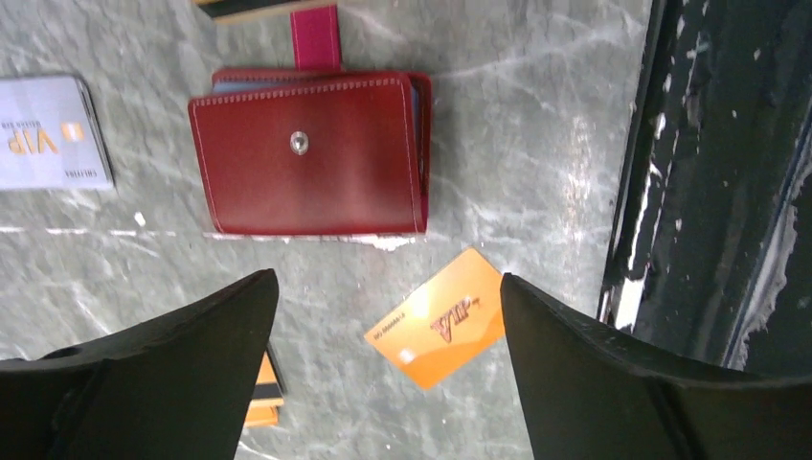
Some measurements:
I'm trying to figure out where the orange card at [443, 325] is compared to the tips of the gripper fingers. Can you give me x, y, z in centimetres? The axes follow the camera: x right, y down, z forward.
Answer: (2.8, 3.6, 8.7)
